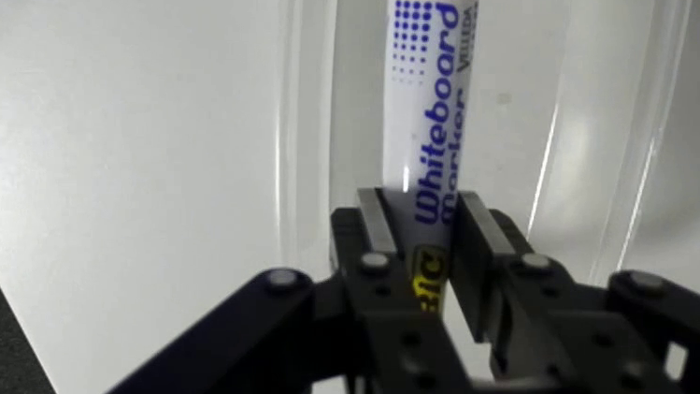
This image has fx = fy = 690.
- What's the range from the camera to the bowl at pixel <581, 16> in centimetres? Roughly is fine.
- 25 cm
- Which is the more faraway one, the smooth white tabletop at pixel <141, 138> or the surface at <63, 349>?
- The surface at <63, 349>
- quick q: the surface at <158, 275> under 50 cm from the cam?
- Yes
